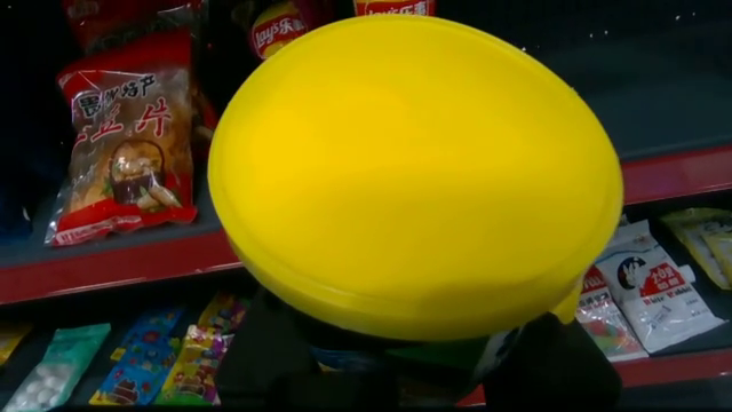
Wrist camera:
Input: Find the distance between the point at (667, 235) and the camera.
Output: 28.2 inches
Input: How do the point at (100, 239) and the point at (605, 60) compare, which is closer to the camera?
Output: The point at (100, 239)
Input: Guess how far the point at (102, 333) is from the lens.
Output: 34.3 inches
Input: Depth estimate for the point at (623, 369), please.
Output: 23.7 inches
Input: is the point at (169, 315) more distant from the lens than the point at (80, 38)
Write 1 for yes and 0 for no.
Output: 1
Input: Estimate the true distance between the point at (605, 60) and the point at (100, 239).
Output: 27.2 inches
